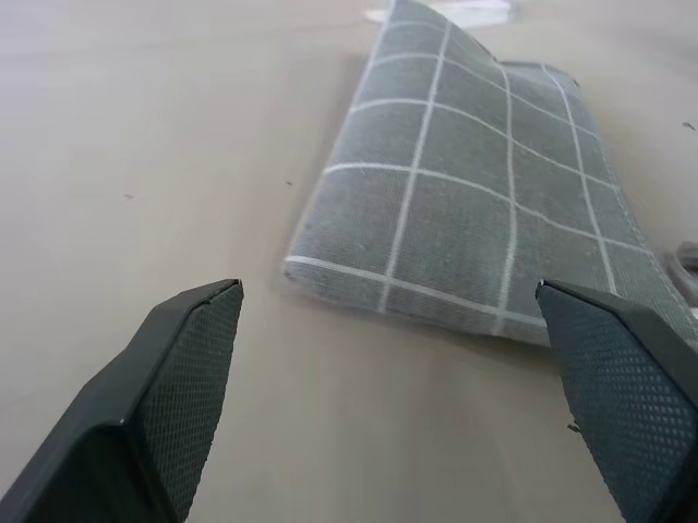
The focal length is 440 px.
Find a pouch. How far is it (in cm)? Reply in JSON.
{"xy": [491, 233], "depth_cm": 13.6}
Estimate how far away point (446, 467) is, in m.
0.099
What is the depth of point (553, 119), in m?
0.197
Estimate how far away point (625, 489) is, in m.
0.069
